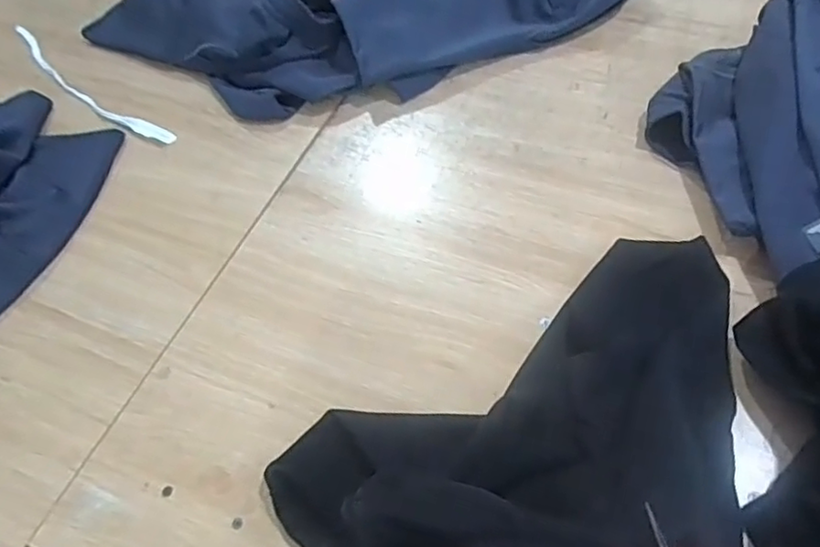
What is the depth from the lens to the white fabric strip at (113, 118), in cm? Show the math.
Opposite edges: (15, 31), (174, 143)
True size across the view ≈ 24.0 cm
Size in the image = √((174 − 15)² + (143 − 31)²) = 194 px
Focal length ≈ 630 px
Depth = focal length × true size ÷ size in the image = 630 × 24.0 ÷ 194 = 77.9 cm
